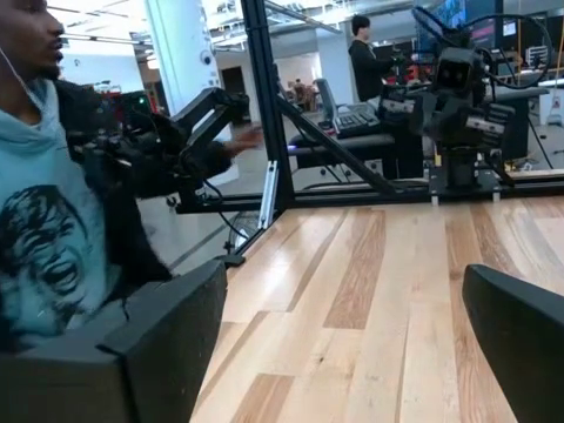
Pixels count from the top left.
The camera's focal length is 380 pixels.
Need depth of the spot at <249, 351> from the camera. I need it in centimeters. 39.1 cm
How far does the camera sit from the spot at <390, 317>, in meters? 0.405 m
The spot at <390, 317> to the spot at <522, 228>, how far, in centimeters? 29.5 cm
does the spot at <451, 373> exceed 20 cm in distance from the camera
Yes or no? yes
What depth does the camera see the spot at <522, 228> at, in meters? 0.547 m
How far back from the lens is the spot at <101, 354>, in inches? 2.4 in
